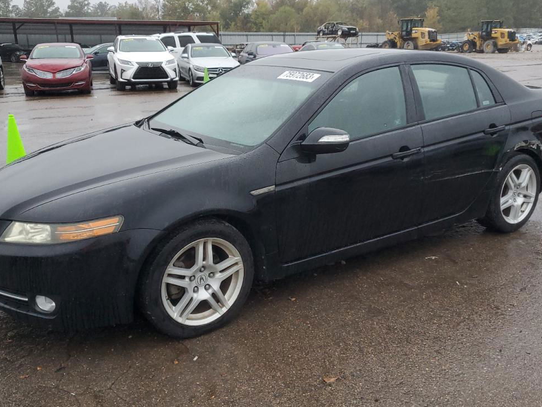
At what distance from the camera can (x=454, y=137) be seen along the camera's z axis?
424 cm

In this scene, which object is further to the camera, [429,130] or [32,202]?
[429,130]

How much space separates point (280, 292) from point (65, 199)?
1.61 meters

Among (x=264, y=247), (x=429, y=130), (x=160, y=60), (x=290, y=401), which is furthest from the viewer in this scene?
(x=160, y=60)

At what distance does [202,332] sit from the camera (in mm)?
3308

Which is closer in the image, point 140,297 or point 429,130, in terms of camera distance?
point 140,297

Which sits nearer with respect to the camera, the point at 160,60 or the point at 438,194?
the point at 438,194

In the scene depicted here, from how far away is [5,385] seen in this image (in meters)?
2.86

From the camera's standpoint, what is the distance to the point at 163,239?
3.06m

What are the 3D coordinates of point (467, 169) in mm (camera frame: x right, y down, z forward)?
(1530, -266, 4358)

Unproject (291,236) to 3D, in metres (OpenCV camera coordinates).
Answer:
(0.13, 0.21, 3.54)

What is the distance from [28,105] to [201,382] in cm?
1285

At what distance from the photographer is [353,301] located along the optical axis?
3.77 metres

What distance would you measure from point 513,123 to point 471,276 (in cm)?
140

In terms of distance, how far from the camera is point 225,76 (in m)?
4.65

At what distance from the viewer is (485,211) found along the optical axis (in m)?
4.68

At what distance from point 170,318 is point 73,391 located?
621 millimetres

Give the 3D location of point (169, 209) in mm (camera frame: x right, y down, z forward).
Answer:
(-555, 35, 3054)

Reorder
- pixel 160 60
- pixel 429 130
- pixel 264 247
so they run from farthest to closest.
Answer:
pixel 160 60 > pixel 429 130 > pixel 264 247

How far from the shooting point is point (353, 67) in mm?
3948

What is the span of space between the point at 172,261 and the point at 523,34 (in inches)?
3265

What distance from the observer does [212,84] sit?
15.2ft

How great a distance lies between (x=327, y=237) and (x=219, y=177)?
0.90 m
